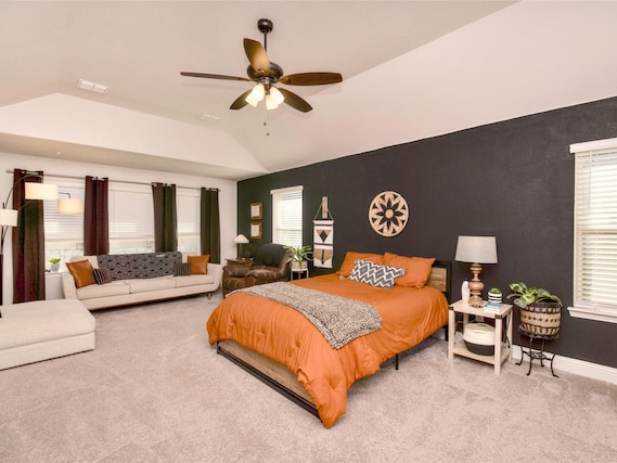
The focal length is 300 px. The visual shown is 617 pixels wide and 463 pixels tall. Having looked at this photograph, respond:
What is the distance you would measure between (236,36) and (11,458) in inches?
130

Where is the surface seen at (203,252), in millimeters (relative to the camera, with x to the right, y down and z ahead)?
(-2306, 451, 6694)

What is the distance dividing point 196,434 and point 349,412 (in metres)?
1.07

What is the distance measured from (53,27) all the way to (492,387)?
15.2 ft

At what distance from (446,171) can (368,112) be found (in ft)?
4.03

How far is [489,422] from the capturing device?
213 cm

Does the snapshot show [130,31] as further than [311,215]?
No

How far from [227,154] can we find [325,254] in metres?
2.55

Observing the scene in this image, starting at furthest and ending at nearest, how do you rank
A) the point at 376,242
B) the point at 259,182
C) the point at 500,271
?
the point at 259,182 > the point at 376,242 > the point at 500,271

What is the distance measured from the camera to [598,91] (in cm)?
267

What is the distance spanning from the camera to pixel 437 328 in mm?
3364

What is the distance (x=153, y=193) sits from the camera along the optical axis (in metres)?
5.96

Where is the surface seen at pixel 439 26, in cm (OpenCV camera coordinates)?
(106, -166, 245)

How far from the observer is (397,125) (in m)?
3.88

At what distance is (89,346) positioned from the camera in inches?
132

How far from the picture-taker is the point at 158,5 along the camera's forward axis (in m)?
2.22

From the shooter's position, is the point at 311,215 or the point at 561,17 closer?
the point at 561,17

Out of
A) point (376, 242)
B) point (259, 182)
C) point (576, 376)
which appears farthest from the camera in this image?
point (259, 182)

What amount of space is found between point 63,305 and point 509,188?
5367 millimetres

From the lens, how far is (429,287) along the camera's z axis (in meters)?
3.62

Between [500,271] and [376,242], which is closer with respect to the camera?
[500,271]

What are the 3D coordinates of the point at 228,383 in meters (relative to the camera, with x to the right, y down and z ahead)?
(-0.71, 1.34, 2.68)

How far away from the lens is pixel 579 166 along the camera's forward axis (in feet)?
9.37
